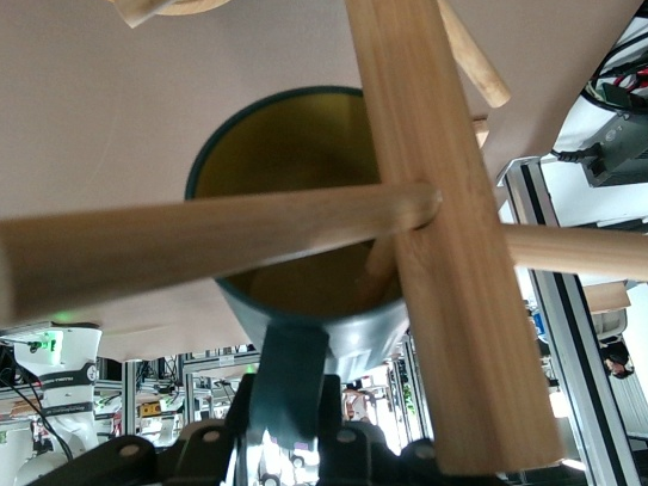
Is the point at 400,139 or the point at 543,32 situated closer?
the point at 400,139

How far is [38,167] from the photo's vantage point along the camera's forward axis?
477 millimetres

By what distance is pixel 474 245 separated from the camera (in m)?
0.095

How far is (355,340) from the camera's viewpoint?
0.435 feet

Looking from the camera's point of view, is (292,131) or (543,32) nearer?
(292,131)

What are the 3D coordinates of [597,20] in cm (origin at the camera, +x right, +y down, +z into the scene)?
(23.3, -18.9, 39.4)

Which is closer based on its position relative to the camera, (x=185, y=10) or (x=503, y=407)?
(x=503, y=407)

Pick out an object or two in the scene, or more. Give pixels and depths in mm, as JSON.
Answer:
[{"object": "cup", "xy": [303, 285], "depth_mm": 150}]

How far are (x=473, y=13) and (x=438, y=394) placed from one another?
359mm

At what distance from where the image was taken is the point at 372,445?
11.9 cm

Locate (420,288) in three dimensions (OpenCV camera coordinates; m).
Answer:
(0.020, 0.010, 0.098)

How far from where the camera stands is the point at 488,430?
0.087 m

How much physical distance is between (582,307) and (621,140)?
0.681 ft

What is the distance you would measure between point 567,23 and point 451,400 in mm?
413

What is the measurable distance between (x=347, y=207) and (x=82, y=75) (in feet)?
1.209

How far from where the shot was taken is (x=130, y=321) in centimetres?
119.1

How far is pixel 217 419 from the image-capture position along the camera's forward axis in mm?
128

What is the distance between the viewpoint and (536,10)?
374 mm
